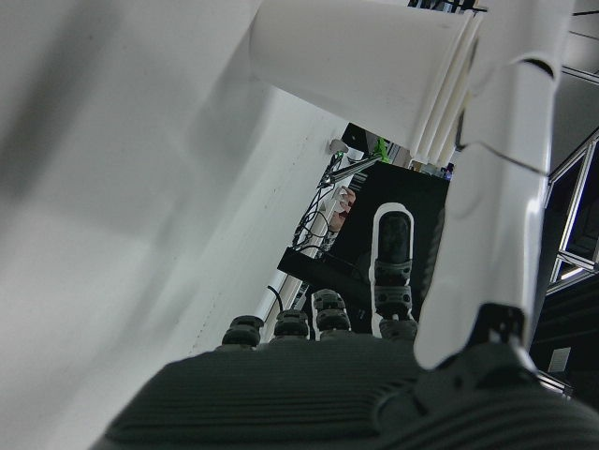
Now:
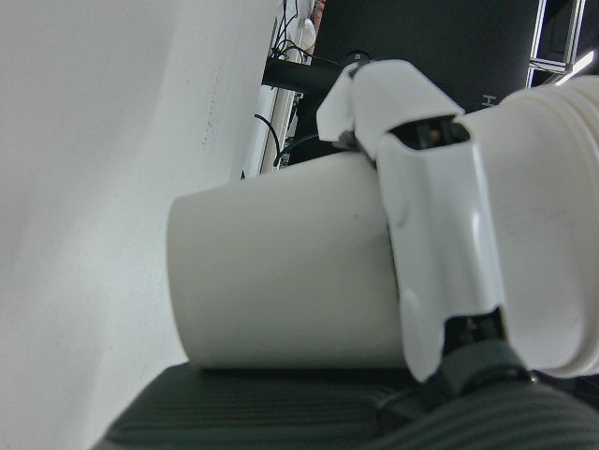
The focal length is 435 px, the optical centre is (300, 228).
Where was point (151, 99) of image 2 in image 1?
[125, 358]
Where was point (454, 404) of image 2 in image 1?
on the gripper
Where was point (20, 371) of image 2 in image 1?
out of view
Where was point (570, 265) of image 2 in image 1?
out of view
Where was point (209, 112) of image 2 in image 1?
[197, 337]
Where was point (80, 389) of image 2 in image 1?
out of view
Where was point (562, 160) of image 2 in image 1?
out of view
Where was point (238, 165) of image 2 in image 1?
hidden
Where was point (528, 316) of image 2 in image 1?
out of view
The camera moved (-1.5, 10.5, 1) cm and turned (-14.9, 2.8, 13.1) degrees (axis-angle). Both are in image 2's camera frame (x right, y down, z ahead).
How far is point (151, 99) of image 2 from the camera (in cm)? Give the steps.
Match in image 1: (125, 358)
Lens distortion: small
With the camera's turn undone = (125, 358) rotated by (14.9, -2.8, -13.1) degrees = (130, 280)
Shift in y = 280 - 99 = 181 px
Pixels from centre = 280 - 228 = 52 px
Depth = (focal length × move down - pixels from centre × move ahead) / shift = (435 × 10.5 - 52 × 1) / 181 = (4567.5 - 52) / 181 = 4515.5 / 181 = 24.9 cm
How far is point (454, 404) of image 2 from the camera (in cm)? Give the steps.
Match in image 1: it moves with the camera, so can't triangulate
Estimated depth ≈ 6.8 cm
